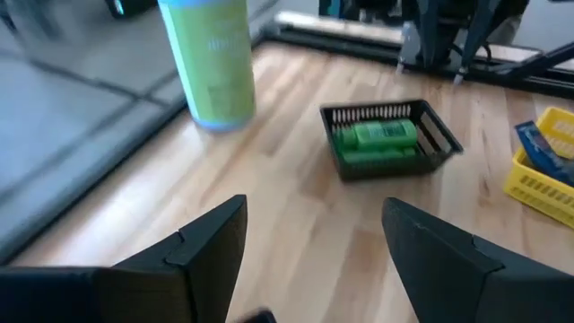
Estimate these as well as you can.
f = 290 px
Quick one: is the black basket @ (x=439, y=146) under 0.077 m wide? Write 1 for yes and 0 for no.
0

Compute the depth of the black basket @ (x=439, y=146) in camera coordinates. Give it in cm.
about 37.8 cm

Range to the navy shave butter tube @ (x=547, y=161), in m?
about 0.324 m

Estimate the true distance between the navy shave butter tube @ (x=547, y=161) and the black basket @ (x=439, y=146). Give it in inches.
about 4.4 in

